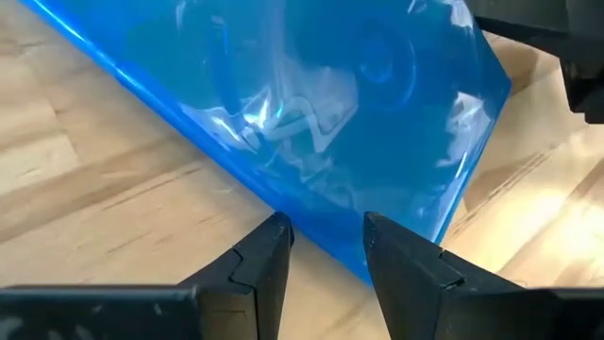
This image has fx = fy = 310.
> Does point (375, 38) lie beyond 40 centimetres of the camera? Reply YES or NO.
NO
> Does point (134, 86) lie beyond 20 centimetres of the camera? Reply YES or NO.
NO
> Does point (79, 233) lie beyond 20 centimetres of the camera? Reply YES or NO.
NO
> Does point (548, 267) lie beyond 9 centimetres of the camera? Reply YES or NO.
YES
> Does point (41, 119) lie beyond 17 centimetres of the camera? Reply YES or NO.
NO
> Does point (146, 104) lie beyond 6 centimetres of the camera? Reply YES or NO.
YES
